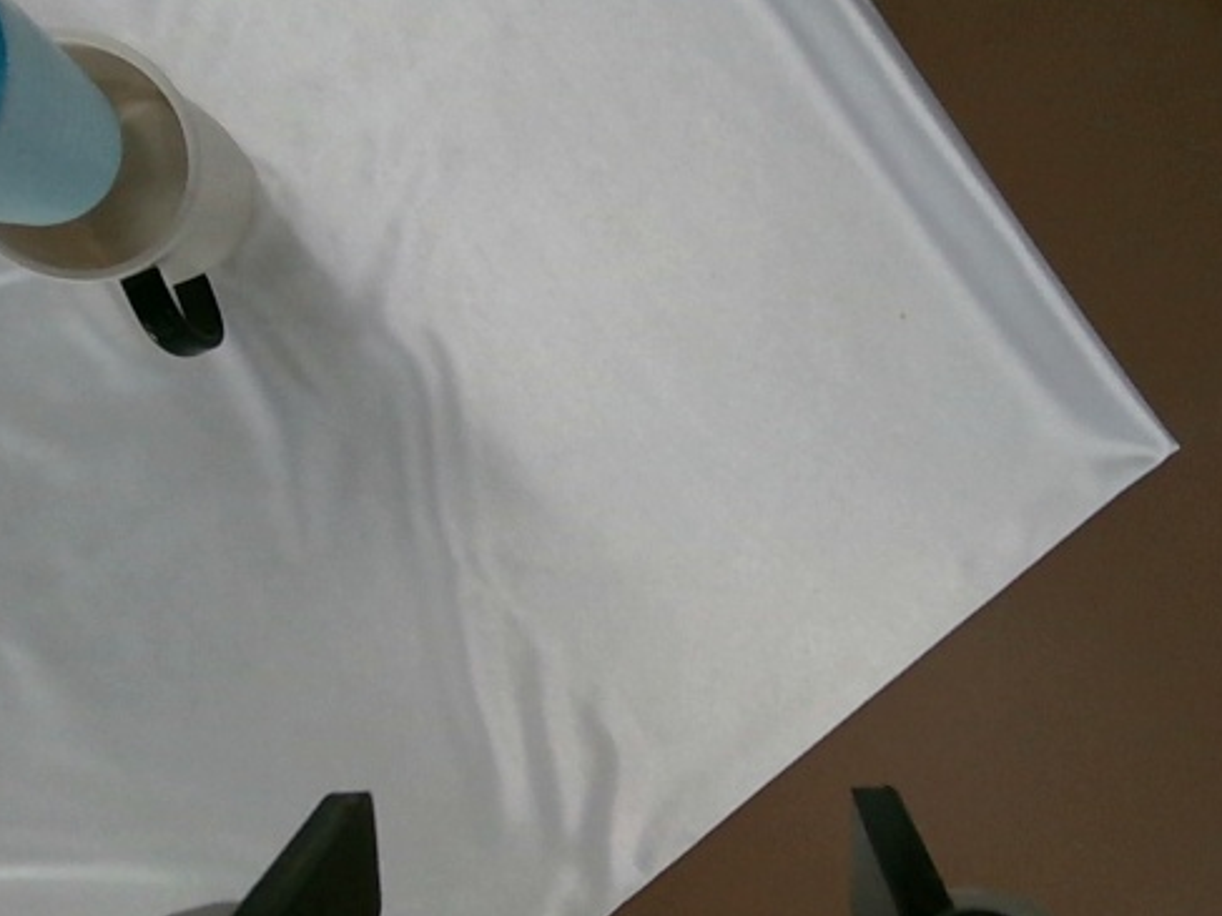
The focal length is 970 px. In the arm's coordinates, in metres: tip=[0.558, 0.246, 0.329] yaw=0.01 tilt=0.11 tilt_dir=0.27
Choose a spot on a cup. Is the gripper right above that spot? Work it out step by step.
Cup: pixel (174, 219)
Going straight down, the gripper lands at: (584, 525)
Error right in the image ≈ -0.156 m
Error up in the image ≈ 0.137 m
Image right, in the arm's axes = (cos(yaw), sin(yaw)) = (cos(0.01), sin(0.01)) = (1.000, 0.010)
Image up, in the arm's axes = (-sin(yaw), cos(yaw)) = (-0.010, 1.000)
Move = error right × image right + error up × image up = -0.156 × (1.000, 0.010) + 0.137 × (-0.010, 1.000) = (-0.157, 0.135) m
Target = tip + move = (0.558, 0.246) + (-0.157, 0.135) = (0.401, 0.381) m
Length of the move = √((-0.157)² + 0.135²) = 0.207 m
Lined up (within 0.02 m)? 0.207 ≥ 0.02, so no
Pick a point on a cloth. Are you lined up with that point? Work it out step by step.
Cloth: pixel (648, 385)
Going straight down, the gripper lands at: (584, 525)
Error right in the image ≈ 0.034 m
Error up in the image ≈ 0.070 m
Image right, in the arm's axes = (cos(yaw), sin(yaw)) = (cos(0.01), sin(0.01)) = (1.000, 0.010)
Image up, in the arm's axes = (-sin(yaw), cos(yaw)) = (-0.010, 1.000)
Move = error right × image right + error up × image up = 0.034 × (1.000, 0.010) + 0.070 × (-0.010, 1.000) = (0.033, 0.070) m
Target = tip + move = (0.558, 0.246) + (0.033, 0.070) = (0.591, 0.316) m
Length of the move = √(0.033² + 0.070²) = 0.077 m
Lined up (within 0.02 m)? 0.077 ≥ 0.02, so no
